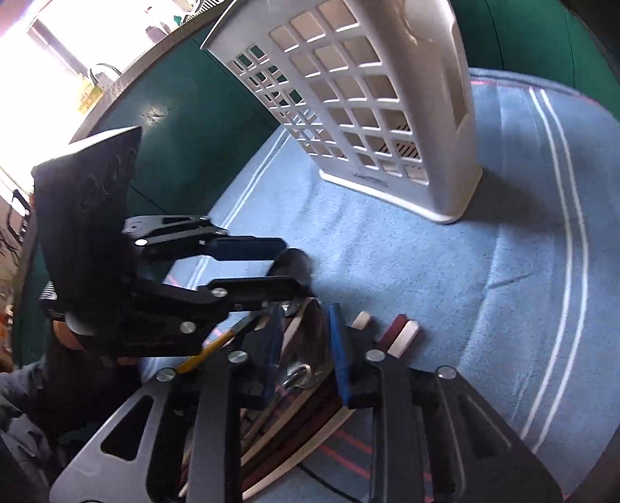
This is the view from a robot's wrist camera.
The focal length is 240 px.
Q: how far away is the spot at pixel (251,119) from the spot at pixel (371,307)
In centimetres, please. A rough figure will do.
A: 59
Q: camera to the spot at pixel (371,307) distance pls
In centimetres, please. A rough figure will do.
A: 12
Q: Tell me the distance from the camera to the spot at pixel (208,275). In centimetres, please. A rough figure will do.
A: 21
